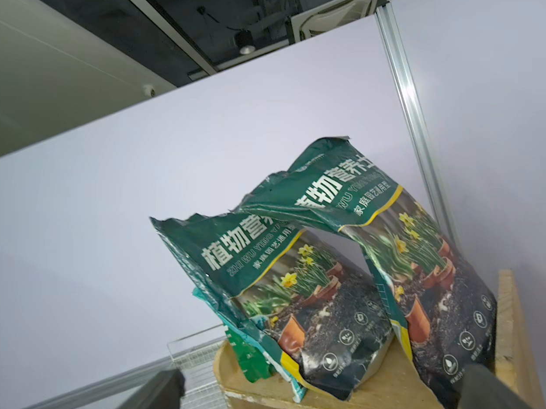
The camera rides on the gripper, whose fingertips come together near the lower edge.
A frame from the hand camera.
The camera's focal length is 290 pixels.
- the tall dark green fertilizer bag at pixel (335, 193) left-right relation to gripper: right
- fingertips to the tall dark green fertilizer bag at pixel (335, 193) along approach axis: 252 mm
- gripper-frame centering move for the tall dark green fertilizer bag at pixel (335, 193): right by 18 mm / down by 43 mm
